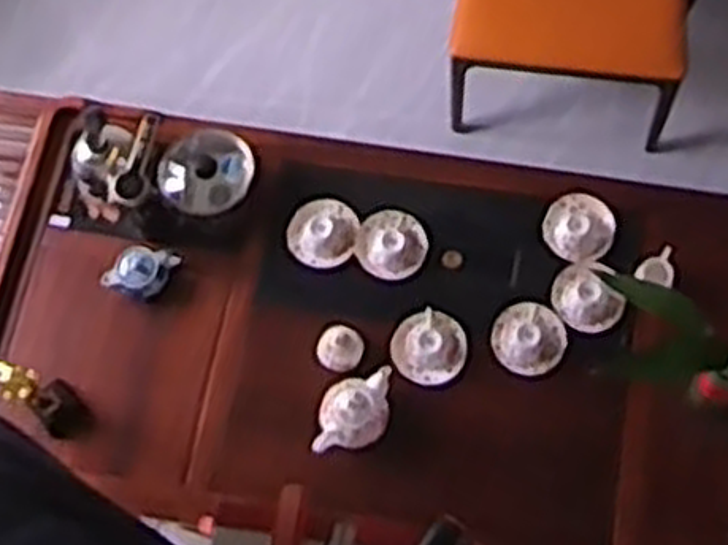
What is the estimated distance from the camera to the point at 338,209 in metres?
2.15

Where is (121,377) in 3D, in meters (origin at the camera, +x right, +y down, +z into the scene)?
(-0.427, 0.185, 2.135)

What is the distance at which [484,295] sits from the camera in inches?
82.98

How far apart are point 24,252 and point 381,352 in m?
0.67

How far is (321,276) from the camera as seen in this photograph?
2.12m

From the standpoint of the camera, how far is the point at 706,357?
1861 mm

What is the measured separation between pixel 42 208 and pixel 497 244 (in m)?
0.84

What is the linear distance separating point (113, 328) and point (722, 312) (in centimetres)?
107.4

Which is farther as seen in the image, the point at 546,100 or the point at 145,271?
the point at 546,100

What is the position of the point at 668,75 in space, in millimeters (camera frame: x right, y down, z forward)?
(696, -450, 2572)

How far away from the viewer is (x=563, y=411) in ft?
6.61

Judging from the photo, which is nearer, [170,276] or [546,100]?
[170,276]

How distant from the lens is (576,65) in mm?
2657

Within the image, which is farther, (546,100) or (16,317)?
(546,100)

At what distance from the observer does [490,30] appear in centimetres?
266.6

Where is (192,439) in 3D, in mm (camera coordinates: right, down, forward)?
(-295, 290, 2098)

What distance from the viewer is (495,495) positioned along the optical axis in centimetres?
200.2

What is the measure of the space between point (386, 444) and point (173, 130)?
69.3 cm

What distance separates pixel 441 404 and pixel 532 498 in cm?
22.1

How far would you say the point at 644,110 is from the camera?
2.85m

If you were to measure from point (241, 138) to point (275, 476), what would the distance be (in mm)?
609
